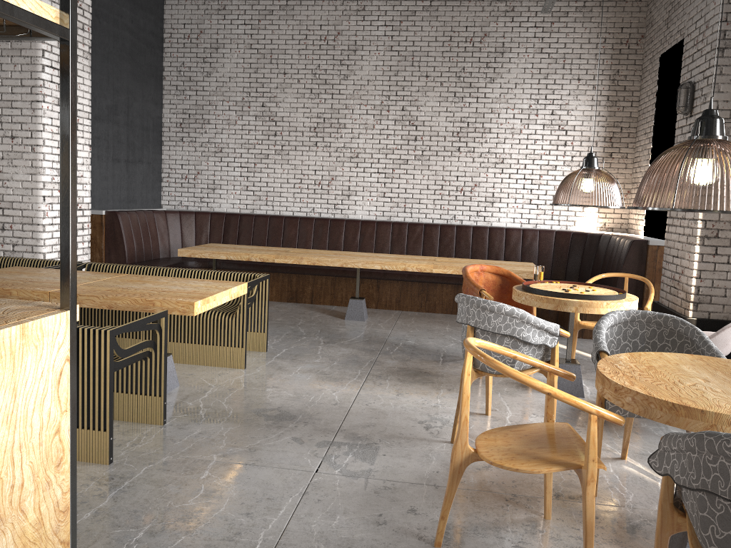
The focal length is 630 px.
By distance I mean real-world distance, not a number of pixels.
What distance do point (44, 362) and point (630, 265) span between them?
6.27m

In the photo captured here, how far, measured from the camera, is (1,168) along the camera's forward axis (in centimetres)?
612

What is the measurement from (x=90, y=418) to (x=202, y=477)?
0.68 meters

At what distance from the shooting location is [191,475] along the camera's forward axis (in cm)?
326

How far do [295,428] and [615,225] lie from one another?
6327mm

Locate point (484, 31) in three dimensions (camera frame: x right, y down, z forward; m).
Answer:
(1.64, -3.18, 8.74)

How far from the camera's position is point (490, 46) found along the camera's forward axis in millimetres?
8747

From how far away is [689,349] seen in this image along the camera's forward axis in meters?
3.43

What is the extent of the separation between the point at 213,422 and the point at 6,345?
2.30 meters

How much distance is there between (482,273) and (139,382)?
316 cm

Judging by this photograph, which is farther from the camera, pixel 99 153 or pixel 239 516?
pixel 99 153

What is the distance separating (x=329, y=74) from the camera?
29.9 feet

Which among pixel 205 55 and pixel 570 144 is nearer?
pixel 570 144

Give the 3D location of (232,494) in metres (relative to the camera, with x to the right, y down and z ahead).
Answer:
(-0.65, 1.14, 3.08)

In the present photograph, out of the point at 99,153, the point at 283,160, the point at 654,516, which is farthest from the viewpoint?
the point at 283,160

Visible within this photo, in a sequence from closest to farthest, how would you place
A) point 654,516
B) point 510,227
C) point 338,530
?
point 338,530 → point 654,516 → point 510,227

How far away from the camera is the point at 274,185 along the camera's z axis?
9385 mm

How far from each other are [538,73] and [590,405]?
285 inches

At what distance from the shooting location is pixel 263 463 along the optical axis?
3.45m

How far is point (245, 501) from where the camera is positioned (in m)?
3.01

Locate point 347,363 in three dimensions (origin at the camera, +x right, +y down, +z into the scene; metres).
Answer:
(-0.16, 0.90, 5.57)

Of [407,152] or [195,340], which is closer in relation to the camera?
[195,340]

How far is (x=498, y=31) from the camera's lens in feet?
28.6
